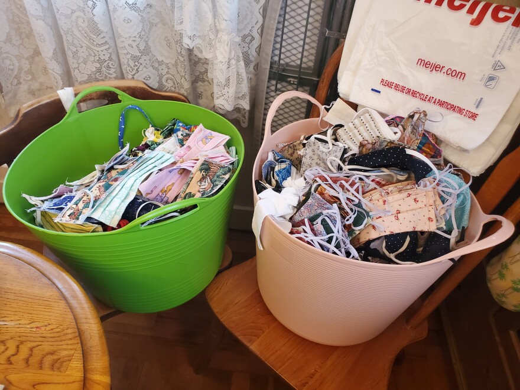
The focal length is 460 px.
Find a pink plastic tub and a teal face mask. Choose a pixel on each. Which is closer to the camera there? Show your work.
Pink plastic tub: at (339, 279), depth ≈ 75.5 cm
Teal face mask: at (128, 188), depth ≈ 90.9 cm
Depths: 75.5 < 90.9
Closer to the camera: pink plastic tub
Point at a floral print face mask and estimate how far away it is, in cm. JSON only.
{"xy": [319, 155], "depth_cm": 91.7}
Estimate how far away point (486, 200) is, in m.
0.837
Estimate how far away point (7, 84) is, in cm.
113.4
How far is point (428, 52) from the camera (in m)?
0.863
